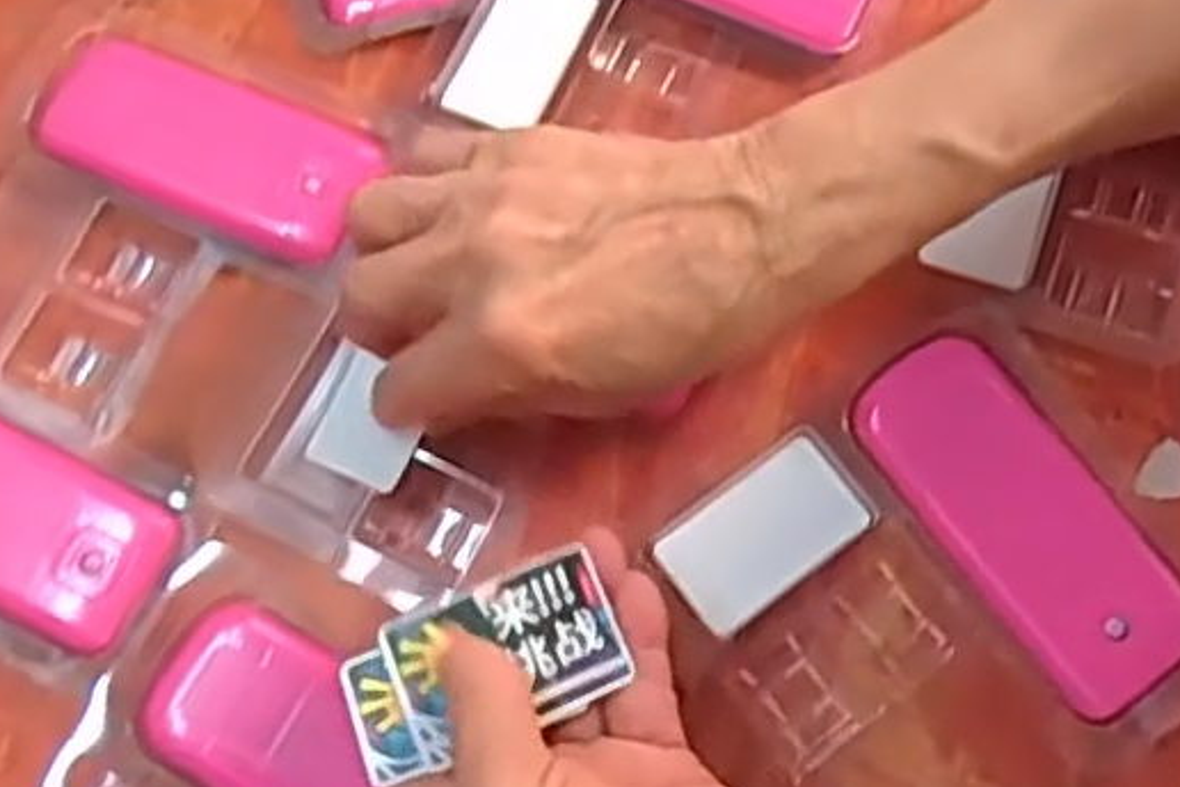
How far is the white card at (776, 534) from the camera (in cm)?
35.7
